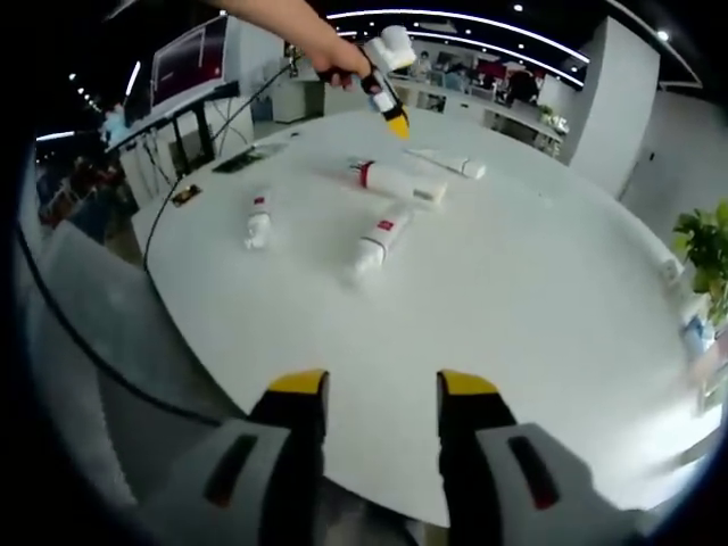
what depth is pixel (423, 444) at
I need it in millimeters. No need to be exact. Return JSON.
Answer:
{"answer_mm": 138}
Is pixel (316, 332) in front of pixel (514, 275), as seen from the camera? Return JSON.
Answer:
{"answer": true}
I want to know how far pixel (180, 320) is from the camera. I need it in millimeters. No need to be exact. Return JSON.
Answer:
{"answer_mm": 180}
Where along the depth axis is pixel (378, 214), counting from the camera in millimeters? No need to be exact. Return JSON.
Answer:
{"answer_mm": 314}
For this image, is pixel (372, 338) less than 400 millimetres away from the camera? Return JSON.
Answer:
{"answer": true}
